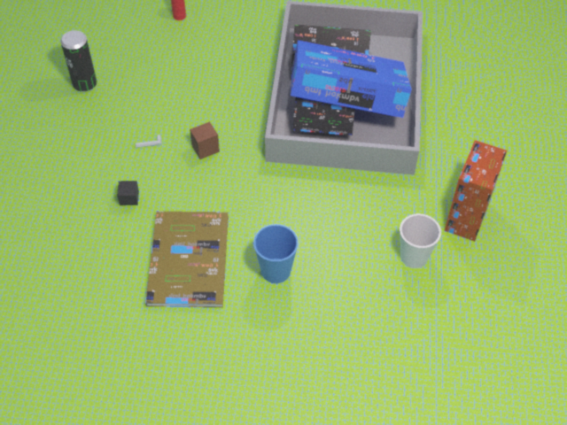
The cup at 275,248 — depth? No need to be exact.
1.6 meters

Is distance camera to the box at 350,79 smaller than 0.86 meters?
no

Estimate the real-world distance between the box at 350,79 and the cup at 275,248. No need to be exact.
0.4 meters

